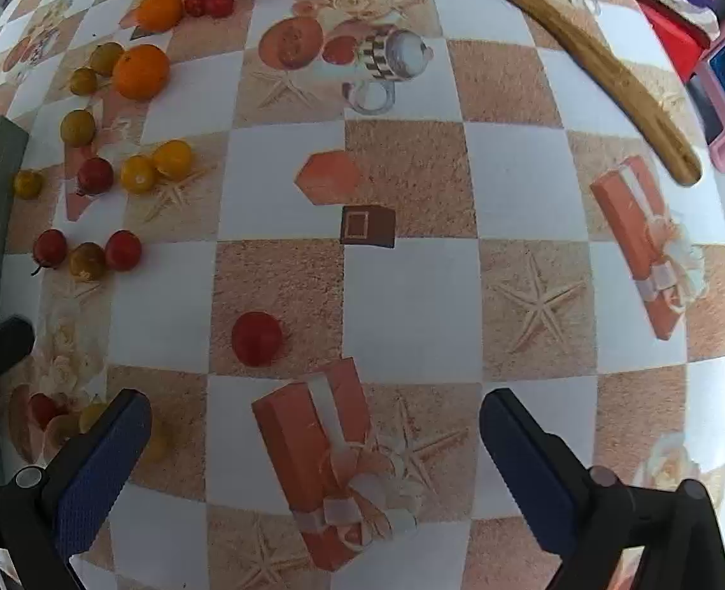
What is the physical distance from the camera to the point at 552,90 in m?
0.194

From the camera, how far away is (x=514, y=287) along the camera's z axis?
17.6 centimetres

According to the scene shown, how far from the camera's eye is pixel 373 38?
205 millimetres

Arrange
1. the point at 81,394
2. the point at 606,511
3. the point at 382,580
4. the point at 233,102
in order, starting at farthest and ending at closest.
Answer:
the point at 233,102 → the point at 81,394 → the point at 382,580 → the point at 606,511

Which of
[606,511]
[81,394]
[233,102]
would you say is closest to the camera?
[606,511]

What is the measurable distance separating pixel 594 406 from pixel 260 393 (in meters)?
0.163

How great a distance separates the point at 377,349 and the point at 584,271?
111 millimetres

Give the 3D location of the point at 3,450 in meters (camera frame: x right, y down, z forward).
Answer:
(-0.243, 0.114, 0.169)

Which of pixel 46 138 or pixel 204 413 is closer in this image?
pixel 204 413

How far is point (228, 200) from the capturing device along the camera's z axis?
0.622 ft

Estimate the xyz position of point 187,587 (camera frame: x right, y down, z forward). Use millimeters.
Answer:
(-88, 162, 153)

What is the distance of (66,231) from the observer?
7.58 inches

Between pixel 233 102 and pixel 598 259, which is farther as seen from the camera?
pixel 233 102

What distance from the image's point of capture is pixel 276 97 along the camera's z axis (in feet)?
0.655

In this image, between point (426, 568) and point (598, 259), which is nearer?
point (426, 568)

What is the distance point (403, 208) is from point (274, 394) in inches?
4.18

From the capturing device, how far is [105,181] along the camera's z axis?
0.611 ft

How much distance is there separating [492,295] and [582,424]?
0.080 m

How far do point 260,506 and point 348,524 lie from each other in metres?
0.043

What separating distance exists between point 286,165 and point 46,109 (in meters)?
0.233

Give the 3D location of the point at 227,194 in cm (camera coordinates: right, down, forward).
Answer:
(-7.0, -5.3, 19.0)

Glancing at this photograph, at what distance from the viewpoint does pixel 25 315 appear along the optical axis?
18.4 cm

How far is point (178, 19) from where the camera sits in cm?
21.4
